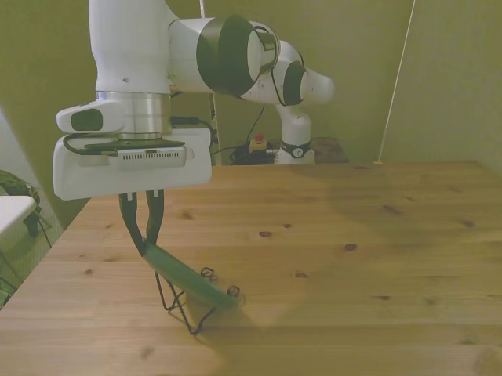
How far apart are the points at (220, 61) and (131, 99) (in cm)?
11.3
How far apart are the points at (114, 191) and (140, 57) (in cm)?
16.7
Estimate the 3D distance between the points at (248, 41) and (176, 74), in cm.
10.4
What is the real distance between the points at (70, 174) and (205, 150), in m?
0.170
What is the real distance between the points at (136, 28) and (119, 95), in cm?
7.4
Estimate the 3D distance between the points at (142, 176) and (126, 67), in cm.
13.2
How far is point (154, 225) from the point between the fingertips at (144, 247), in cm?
3.9
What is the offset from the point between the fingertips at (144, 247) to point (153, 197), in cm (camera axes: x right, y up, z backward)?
2.0, 7.4, 2.4
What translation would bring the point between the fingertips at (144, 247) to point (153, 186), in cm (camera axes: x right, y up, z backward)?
2.0, 8.8, 2.4
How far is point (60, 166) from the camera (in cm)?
34.2
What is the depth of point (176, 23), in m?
0.397
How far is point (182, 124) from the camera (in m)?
0.420
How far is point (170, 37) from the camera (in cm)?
38.9
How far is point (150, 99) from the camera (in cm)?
35.2
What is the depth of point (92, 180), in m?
0.366
